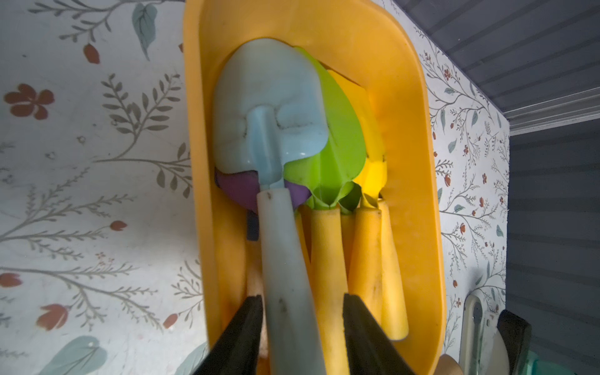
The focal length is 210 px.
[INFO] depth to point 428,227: 0.160 meters.
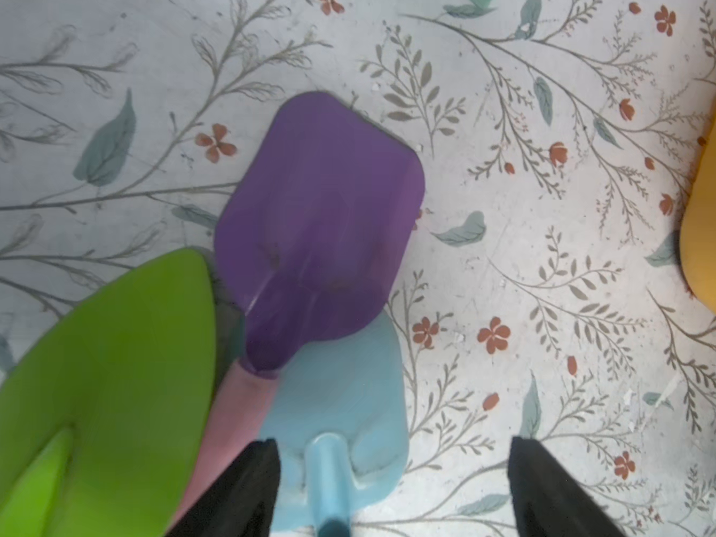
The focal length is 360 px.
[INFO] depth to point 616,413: 0.183 meters.
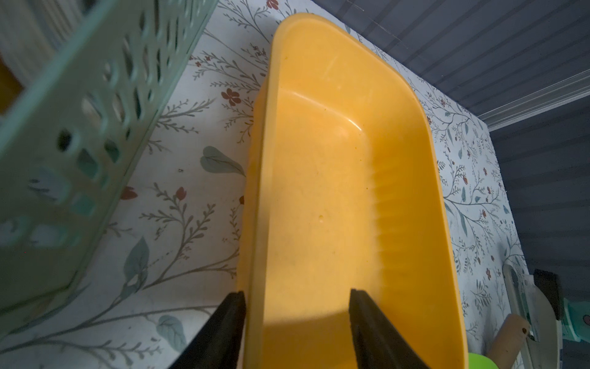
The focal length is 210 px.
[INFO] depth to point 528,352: 0.327 meters.
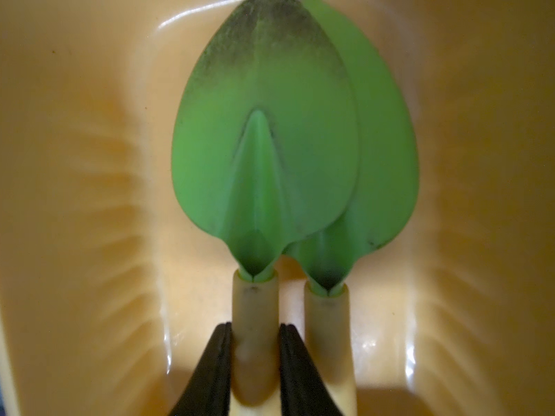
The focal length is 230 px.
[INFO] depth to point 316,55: 0.077 meters.
